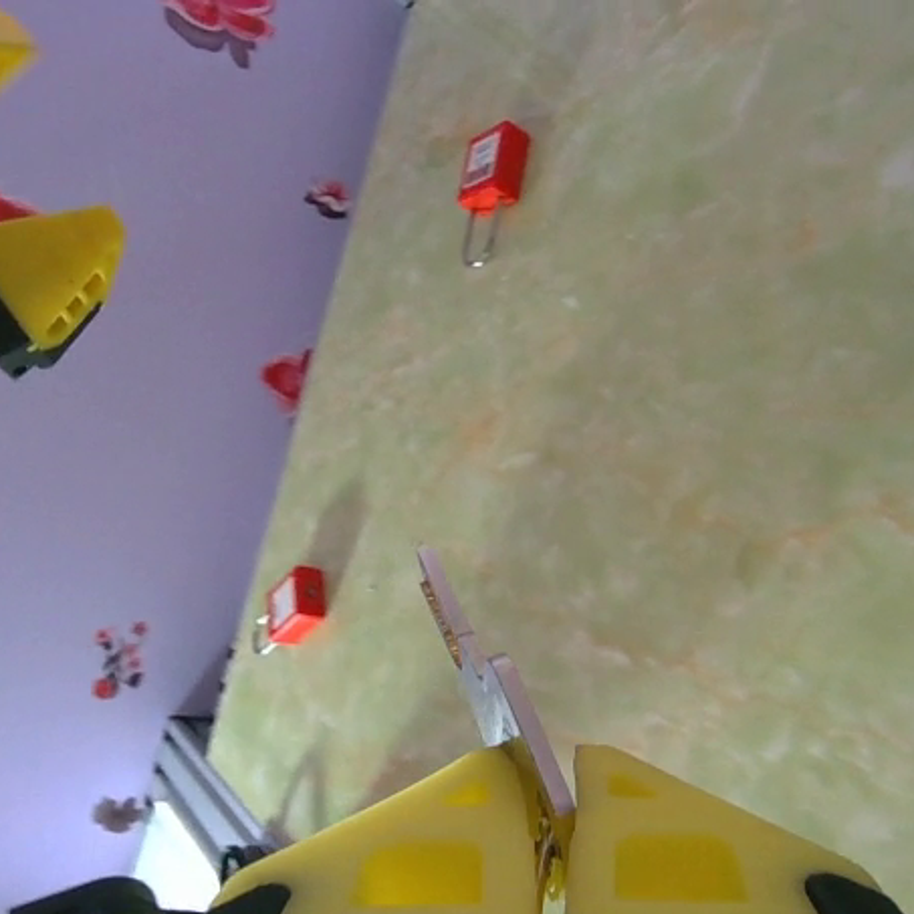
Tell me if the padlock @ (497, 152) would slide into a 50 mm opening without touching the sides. yes
